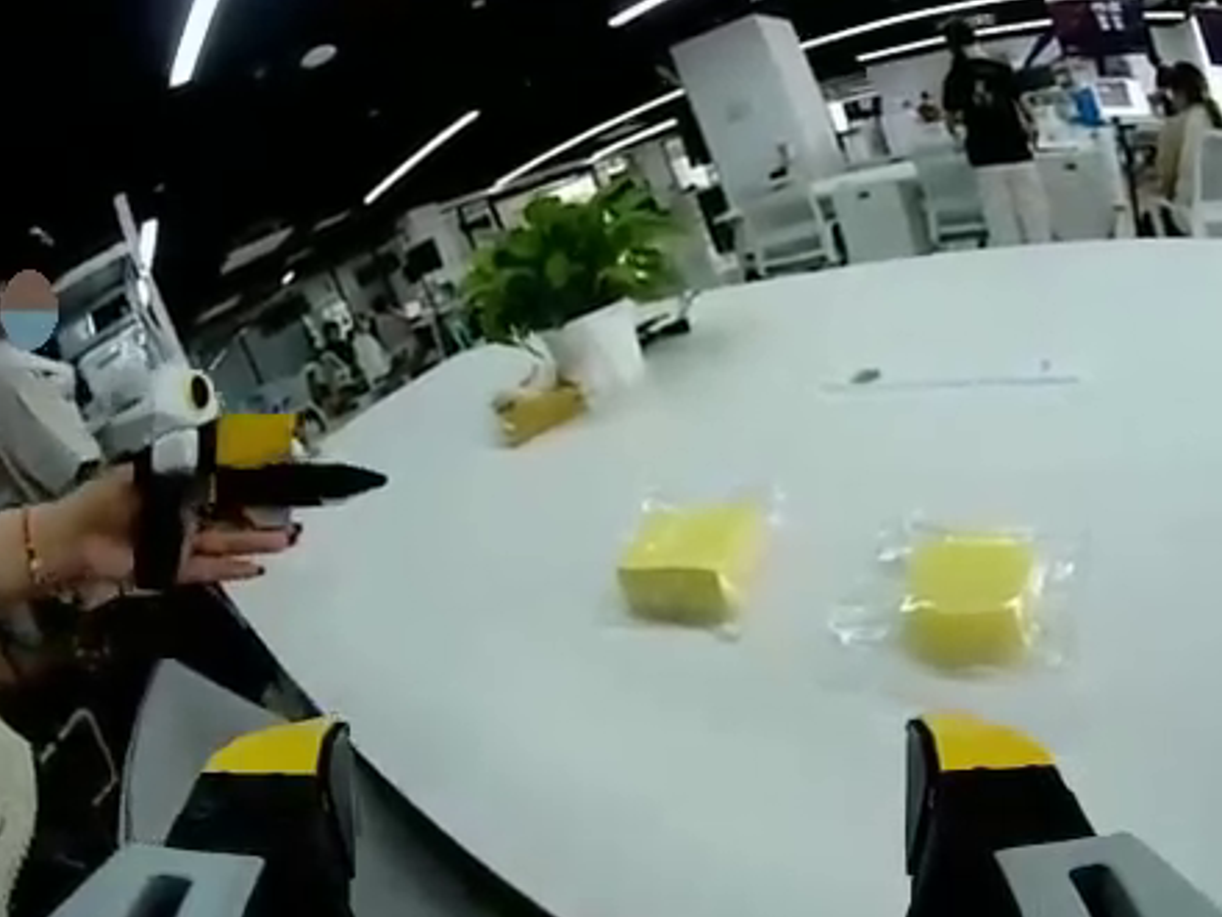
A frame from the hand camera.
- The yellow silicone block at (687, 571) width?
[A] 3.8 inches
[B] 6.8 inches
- [A]
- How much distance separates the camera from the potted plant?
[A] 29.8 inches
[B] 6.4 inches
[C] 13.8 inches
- [A]
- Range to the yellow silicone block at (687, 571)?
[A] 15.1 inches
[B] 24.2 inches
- [A]
